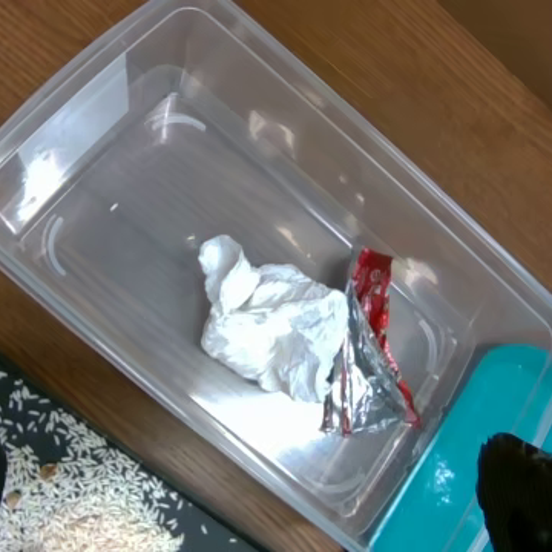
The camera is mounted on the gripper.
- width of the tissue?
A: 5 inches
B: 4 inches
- B: 4 inches
